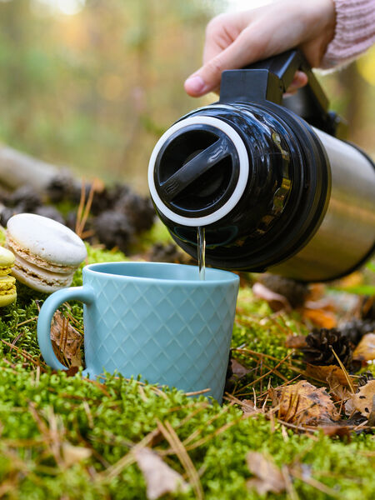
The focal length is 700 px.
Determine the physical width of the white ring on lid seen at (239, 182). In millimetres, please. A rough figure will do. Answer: 63
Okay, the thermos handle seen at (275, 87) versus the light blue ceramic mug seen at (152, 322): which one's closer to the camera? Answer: light blue ceramic mug
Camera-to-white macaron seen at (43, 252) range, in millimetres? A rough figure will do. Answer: 420
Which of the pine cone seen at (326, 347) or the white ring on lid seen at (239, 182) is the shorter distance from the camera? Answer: white ring on lid
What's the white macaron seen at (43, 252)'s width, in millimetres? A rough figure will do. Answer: 44
